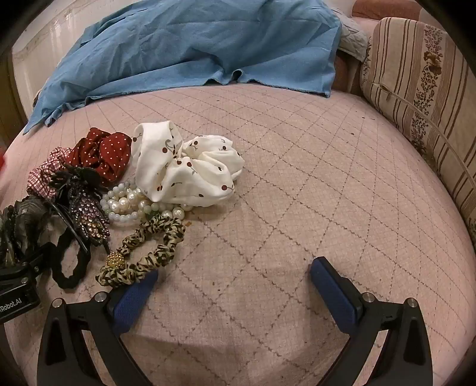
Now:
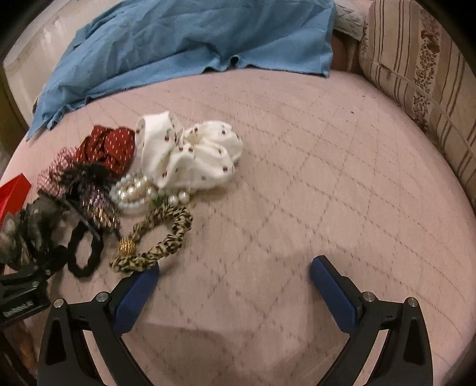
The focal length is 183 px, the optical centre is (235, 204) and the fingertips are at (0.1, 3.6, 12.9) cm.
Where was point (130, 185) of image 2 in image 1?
[122, 195]
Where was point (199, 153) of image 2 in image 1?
[198, 168]
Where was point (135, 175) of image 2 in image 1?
[128, 185]
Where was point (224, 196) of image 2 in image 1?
[220, 215]
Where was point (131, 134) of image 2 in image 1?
[128, 141]
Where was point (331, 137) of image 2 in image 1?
[331, 159]
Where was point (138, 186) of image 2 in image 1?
[131, 198]
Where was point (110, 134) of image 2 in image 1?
[106, 138]
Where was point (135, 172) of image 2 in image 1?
[128, 182]
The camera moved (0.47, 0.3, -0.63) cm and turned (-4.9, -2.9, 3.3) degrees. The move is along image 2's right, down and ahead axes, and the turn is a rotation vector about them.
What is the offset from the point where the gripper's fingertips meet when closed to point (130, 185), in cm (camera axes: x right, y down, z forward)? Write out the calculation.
Same point in image 1: (122, 195)
Lens distortion: too large to triangulate
Depth by eye ≈ 13.8 cm
Right of the camera ≈ -9.0 cm
Down from the camera ≈ -1.7 cm
From the fingertips = (right, down, depth) - fingertips = (-9.0, -1.7, 13.8) - (0.1, 3.6, 12.9) = (-9.1, -5.3, 0.9) cm
Is that point where the fingertips would close? no
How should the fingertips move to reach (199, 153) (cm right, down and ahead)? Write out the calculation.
Same point in image 1: (198, 168)
Lens distortion: small
With the camera's turn undone = (198, 168) rotated by (4.9, 2.9, -3.3) degrees = (204, 154)
Disparity in x = 204 - 199 = 5 px, too small to triangulate
Depth by eye ≈ 11.8 cm
Right of the camera = (x - centre x) * depth / focal length = (199 - 235) * 11.8 / 183 = -2.3 cm
Down from the camera = (y - centre y) * depth / focal length = (153 - 204) * 11.8 / 183 = -3.3 cm
From the fingertips = (right, down, depth) - fingertips = (-2.3, -3.3, 11.8) - (0.1, 3.6, 12.9) = (-2.4, -6.9, -1.1) cm
Is that point where the fingertips would close? no
